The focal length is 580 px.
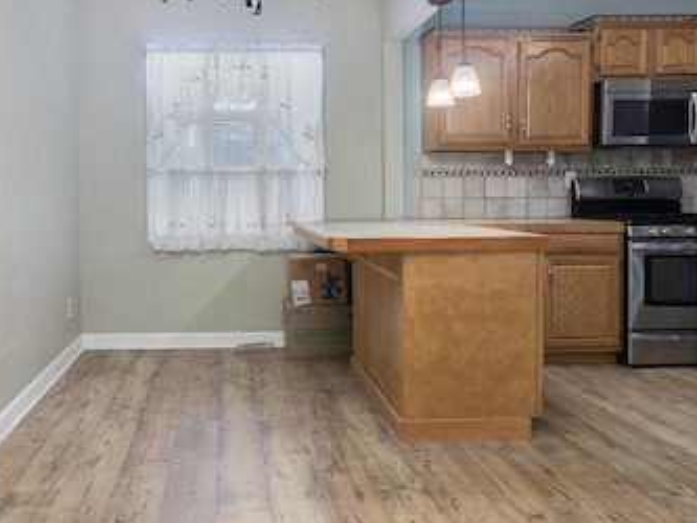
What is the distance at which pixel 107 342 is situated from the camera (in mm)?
3924

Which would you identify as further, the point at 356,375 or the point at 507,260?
the point at 356,375

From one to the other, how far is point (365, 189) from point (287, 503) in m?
2.57

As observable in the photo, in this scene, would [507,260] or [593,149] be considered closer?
[507,260]

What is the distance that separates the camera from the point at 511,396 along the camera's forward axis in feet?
8.95

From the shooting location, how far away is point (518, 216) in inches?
175

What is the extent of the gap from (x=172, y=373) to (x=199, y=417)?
2.50 feet

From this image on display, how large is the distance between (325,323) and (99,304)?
1594 mm

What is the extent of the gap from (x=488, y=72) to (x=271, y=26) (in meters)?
1.51

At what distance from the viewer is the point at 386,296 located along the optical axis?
2.89 meters

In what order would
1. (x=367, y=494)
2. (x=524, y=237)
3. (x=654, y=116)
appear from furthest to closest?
(x=654, y=116) → (x=524, y=237) → (x=367, y=494)

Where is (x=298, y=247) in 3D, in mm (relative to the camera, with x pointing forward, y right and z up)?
(4073, -375, 106)

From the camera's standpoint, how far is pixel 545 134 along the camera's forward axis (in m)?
4.09

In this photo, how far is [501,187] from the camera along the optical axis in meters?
4.40

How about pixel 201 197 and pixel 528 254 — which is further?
pixel 201 197

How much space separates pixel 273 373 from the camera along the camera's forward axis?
11.7 ft

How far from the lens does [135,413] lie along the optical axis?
2.80 meters

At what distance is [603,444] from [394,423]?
876mm

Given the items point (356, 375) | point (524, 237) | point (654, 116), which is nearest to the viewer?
point (524, 237)

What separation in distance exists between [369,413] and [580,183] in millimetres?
2461

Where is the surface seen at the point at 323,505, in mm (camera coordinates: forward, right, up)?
(2089, -106, -828)

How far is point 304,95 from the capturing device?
397cm

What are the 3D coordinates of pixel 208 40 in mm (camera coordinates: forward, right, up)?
(3815, -982, 1546)
